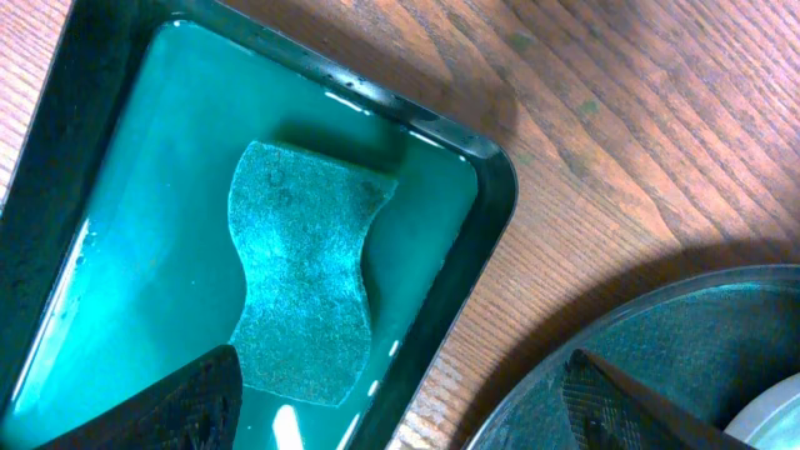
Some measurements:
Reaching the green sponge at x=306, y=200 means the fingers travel 1.6 inches left, 0.2 inches up and 3.6 inches forward.
